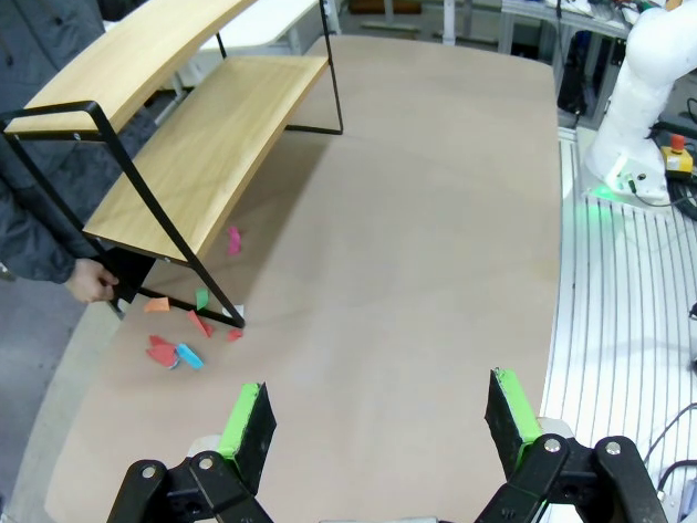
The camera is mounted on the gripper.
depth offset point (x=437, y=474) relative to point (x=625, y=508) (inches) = 13.1
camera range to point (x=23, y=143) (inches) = 18.1
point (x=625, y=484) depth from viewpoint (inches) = 2.7
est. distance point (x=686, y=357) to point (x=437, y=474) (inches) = 21.4
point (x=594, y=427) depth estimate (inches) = 20.0
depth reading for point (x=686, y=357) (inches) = 21.0
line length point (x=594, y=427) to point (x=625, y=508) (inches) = 23.1
